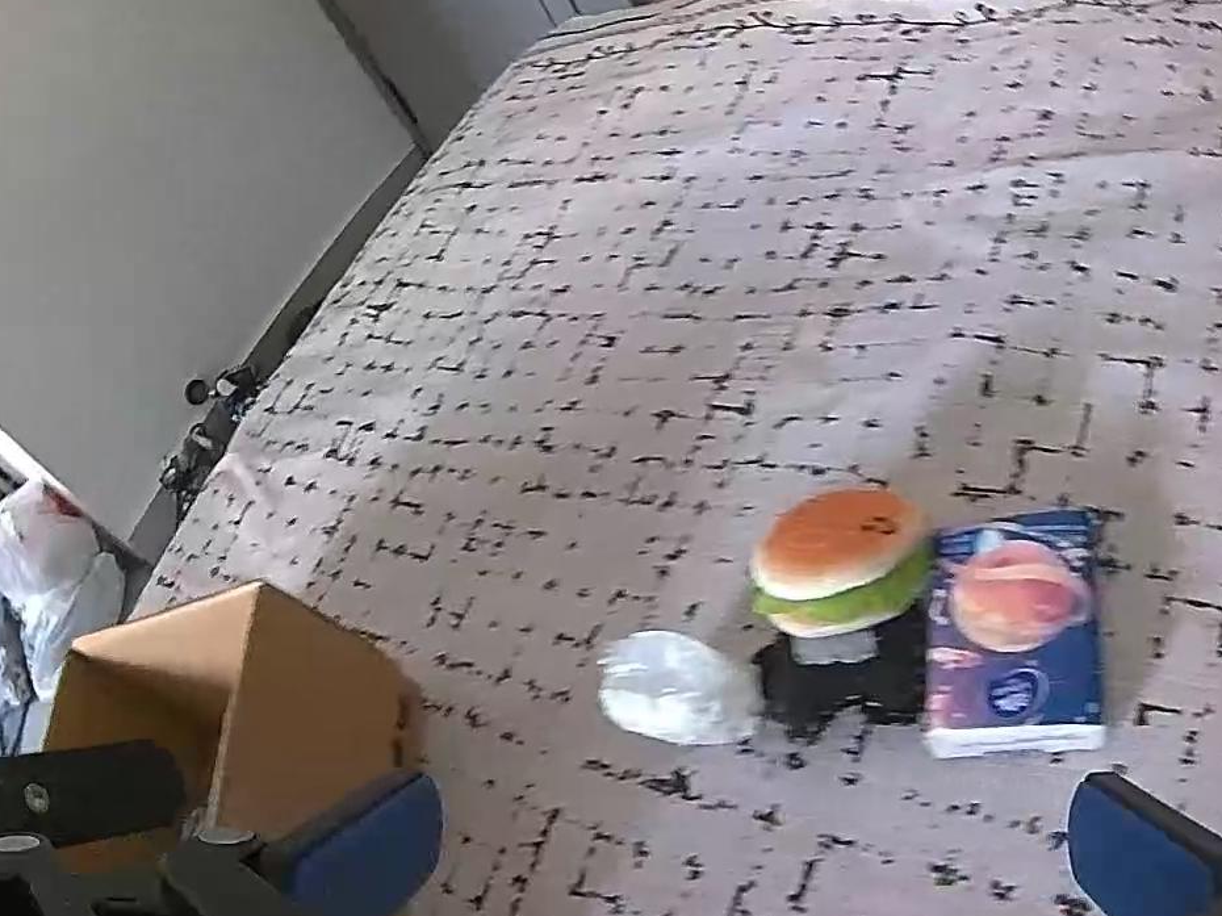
Prompt: how wide would u say the pouch is
(in meters)
Response: Roughly 0.034 m.

Prompt: At what distance from the camera does the box appear in meters?
Response: Estimated at 0.304 m.

Prompt: Longest visible extent of the pouch in meters?
Response: close to 0.052 m

Prompt: From the box near (251, 687), how far is the pouch near (678, 687) in meters?
Response: Roughly 0.150 m.

